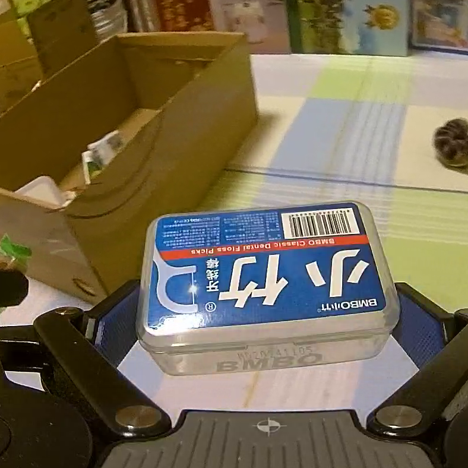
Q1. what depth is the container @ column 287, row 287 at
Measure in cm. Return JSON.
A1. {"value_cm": 12.5}

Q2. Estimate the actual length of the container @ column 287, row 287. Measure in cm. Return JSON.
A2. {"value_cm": 7.4}

